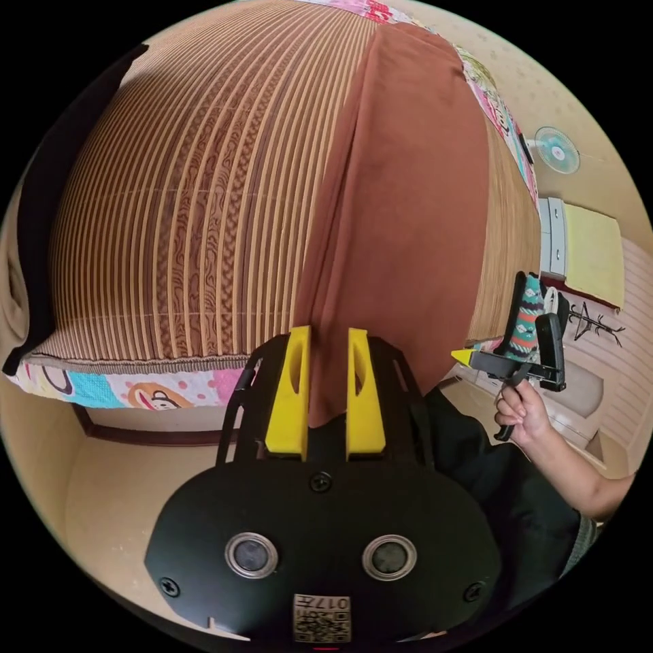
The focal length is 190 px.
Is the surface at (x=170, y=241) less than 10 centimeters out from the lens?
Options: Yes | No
No
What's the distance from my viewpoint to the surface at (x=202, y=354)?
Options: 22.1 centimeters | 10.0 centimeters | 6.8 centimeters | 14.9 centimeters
22.1 centimeters
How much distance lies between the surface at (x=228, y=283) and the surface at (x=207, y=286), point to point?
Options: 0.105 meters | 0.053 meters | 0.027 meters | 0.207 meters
0.027 meters
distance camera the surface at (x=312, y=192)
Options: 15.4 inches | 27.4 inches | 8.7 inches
8.7 inches
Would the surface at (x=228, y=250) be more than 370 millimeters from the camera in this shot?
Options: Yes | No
No
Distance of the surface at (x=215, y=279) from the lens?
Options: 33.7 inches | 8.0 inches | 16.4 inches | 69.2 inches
8.0 inches
